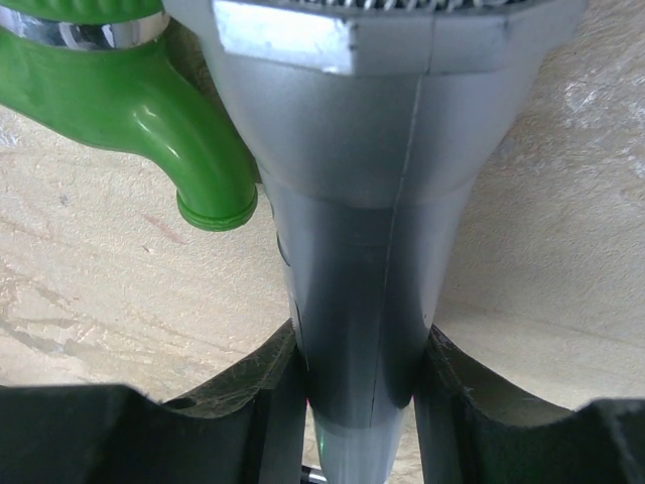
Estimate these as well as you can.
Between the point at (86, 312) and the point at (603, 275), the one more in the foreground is the point at (603, 275).
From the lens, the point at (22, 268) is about 19.9cm away.
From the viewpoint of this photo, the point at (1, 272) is 20.6cm away.
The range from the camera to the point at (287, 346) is 11.1cm.
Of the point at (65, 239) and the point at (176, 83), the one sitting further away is the point at (65, 239).
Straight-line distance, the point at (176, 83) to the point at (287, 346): 6.5cm.
